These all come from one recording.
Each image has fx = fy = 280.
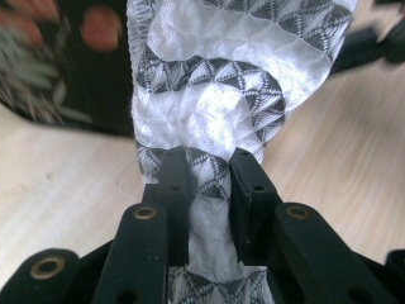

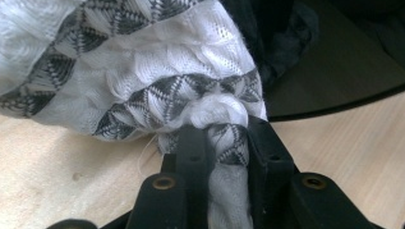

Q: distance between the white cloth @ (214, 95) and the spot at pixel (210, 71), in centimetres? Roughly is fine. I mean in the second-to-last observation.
1 centimeter
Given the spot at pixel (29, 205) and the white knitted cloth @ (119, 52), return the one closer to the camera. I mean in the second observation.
the white knitted cloth @ (119, 52)
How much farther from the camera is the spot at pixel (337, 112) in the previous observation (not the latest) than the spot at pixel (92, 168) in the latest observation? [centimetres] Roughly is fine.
13 centimeters
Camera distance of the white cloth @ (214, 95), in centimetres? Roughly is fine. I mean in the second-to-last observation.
9 centimeters
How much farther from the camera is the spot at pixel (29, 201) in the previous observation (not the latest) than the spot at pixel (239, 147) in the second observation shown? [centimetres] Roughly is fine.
7 centimeters
